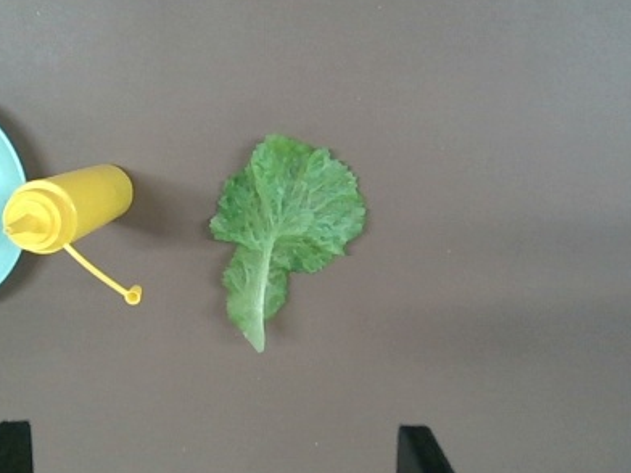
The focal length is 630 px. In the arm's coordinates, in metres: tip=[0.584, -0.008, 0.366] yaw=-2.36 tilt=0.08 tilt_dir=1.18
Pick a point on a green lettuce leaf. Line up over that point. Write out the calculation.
Green lettuce leaf: pixel (292, 209)
Going straight down, the gripper lands at: (276, 223)
Gap right in the picture ≈ 0.013 m
Gap up in the picture ≈ 0.011 m
Picture right, in the arm's axes = (cos(yaw), sin(yaw)) = (cos(-2.36), sin(-2.36)) = (-0.710, -0.704)
Picture up, in the arm's axes = (-sin(yaw), cos(yaw)) = (0.704, -0.710)
Move = gap right × picture right + gap up × picture up = 0.013 × (-0.710, -0.704) + 0.011 × (0.704, -0.710) = (-0.001, -0.017) m
Goal = tip + move = (0.584, -0.008) + (-0.001, -0.017) = (0.583, -0.025) m
Length of the move = √((-0.001)² + (-0.017)²) = 0.017 m
Lined up to begin with (within 0.02 m)? 0.017 < 0.02, so yes
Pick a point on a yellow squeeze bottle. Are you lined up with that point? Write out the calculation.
Yellow squeeze bottle: pixel (58, 209)
Going straight down, the gripper lands at: (276, 223)
Gap right in the picture ≈ -0.130 m
Gap up in the picture ≈ 0.030 m
Picture right, in the arm's axes = (cos(yaw), sin(yaw)) = (cos(-2.36), sin(-2.36)) = (-0.710, -0.704)
Picture up, in the arm's axes = (-sin(yaw), cos(yaw)) = (0.704, -0.710)
Move = gap right × picture right + gap up × picture up = -0.130 × (-0.710, -0.704) + 0.030 × (0.704, -0.710) = (0.113, 0.070) m
Goal = tip + move = (0.584, -0.008) + (0.113, 0.070) = (0.697, 0.062) m
Length of the move = √(0.113² + 0.070²) = 0.133 m
Lined up (within 0.02 m)? 0.133 ≥ 0.02, so no
